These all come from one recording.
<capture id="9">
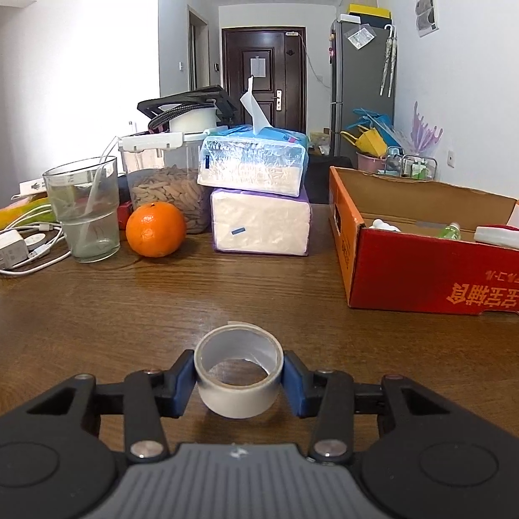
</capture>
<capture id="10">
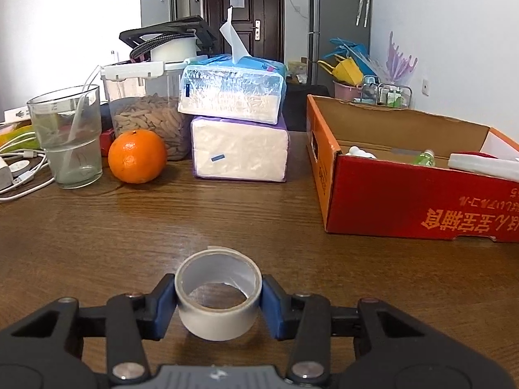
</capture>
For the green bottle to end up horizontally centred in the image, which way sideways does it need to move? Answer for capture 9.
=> left
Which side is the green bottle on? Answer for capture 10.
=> right
